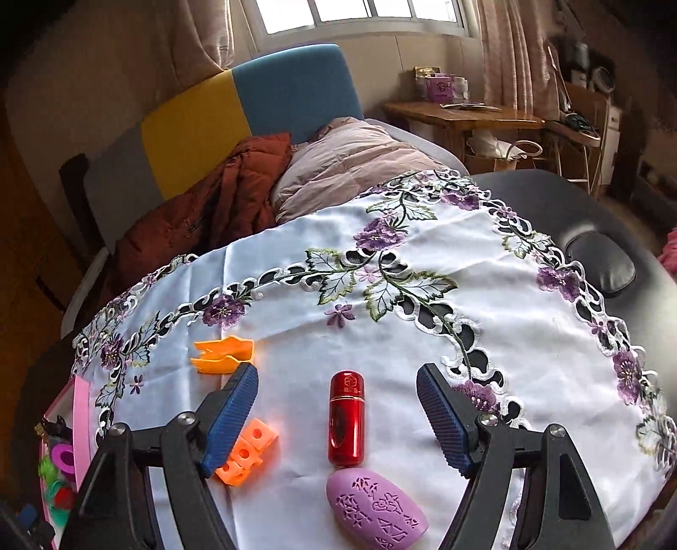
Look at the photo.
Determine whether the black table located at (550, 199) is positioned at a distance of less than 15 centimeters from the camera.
no
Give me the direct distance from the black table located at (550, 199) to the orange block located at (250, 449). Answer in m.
Around 0.532 meters, point to point.
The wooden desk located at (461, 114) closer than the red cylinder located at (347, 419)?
no
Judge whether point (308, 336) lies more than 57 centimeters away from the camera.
no
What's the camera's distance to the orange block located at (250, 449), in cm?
I'd say 16.3 centimeters.
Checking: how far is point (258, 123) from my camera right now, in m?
0.673 meters or so.
